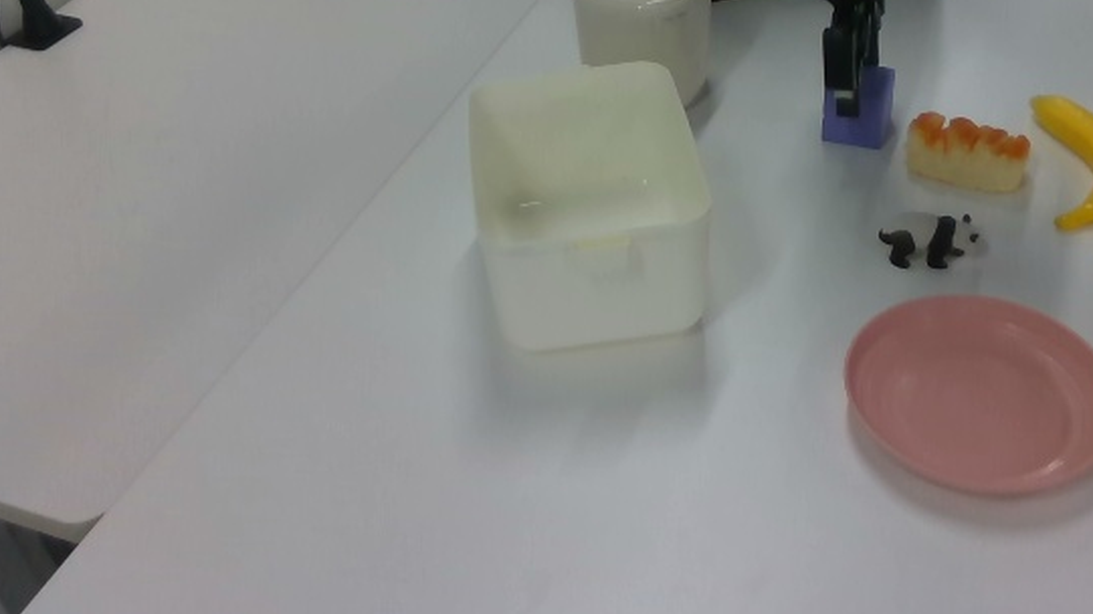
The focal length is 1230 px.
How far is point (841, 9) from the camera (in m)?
1.114
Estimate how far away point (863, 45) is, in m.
1.132
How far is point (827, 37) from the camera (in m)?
1.102
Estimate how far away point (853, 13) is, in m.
1.114
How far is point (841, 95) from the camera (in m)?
1.147
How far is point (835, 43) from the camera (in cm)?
110.2
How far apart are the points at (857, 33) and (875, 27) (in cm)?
8.2
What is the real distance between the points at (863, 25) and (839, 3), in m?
0.039
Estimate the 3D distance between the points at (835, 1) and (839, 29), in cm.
2.7
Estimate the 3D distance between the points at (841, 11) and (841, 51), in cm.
4.0
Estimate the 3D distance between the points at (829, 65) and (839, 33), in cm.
3.2
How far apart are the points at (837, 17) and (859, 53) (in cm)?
4.1
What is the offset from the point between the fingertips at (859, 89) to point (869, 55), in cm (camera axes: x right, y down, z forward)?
1.5, -3.6, 2.4
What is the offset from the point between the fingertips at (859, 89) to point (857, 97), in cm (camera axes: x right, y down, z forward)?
-1.3, 1.1, -5.3
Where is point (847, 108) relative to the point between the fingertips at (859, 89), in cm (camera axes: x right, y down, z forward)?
-2.2, 2.0, -5.1
